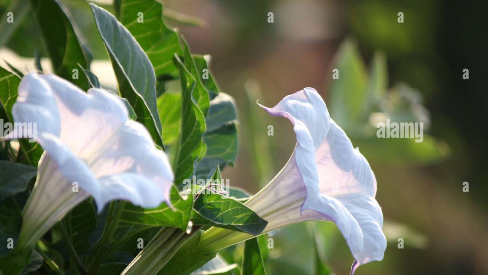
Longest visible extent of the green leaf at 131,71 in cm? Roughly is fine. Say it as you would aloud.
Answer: eleven centimetres
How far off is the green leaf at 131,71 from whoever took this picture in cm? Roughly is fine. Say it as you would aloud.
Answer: fifty-nine centimetres
